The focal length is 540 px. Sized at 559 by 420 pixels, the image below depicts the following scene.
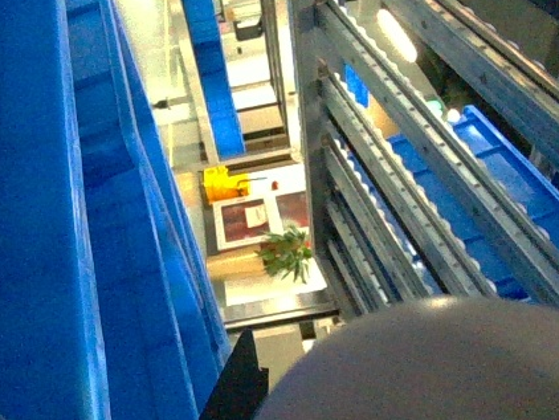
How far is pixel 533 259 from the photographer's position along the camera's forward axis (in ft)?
1.888

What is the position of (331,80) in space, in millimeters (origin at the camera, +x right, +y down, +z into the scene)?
(100, -252, 1058)

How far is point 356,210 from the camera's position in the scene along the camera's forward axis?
1.155 metres

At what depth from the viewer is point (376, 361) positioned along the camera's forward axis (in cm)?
8.2

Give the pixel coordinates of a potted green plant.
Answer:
(284, 249)

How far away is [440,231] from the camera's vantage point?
80.7cm

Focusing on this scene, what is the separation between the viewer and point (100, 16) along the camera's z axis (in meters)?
0.723

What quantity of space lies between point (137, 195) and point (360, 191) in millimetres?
687

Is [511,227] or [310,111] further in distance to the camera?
[310,111]

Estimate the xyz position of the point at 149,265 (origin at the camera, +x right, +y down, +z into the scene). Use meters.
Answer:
(-0.120, 0.051, 0.483)

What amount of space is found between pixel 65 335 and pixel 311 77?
972 mm

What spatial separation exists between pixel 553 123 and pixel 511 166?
668 mm

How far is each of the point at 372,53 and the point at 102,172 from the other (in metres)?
0.521

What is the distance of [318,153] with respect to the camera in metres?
1.232

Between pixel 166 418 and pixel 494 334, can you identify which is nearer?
pixel 494 334

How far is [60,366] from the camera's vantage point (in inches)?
6.34

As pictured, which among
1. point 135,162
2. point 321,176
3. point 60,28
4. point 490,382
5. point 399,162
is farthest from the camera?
point 321,176

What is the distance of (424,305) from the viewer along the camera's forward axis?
0.088 meters
